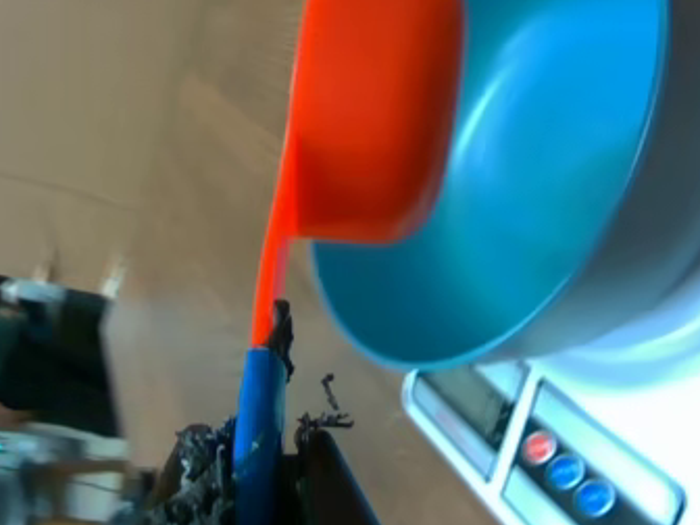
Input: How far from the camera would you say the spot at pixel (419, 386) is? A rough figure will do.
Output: 0.34 m
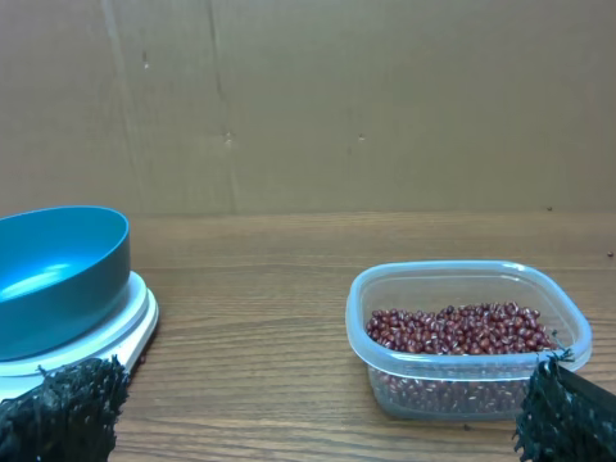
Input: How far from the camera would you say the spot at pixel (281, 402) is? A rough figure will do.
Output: 0.32 m
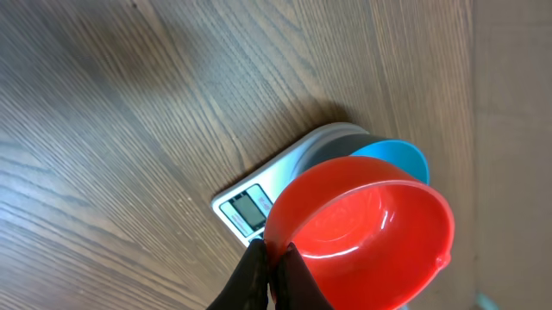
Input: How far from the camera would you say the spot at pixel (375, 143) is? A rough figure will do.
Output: 0.27 m
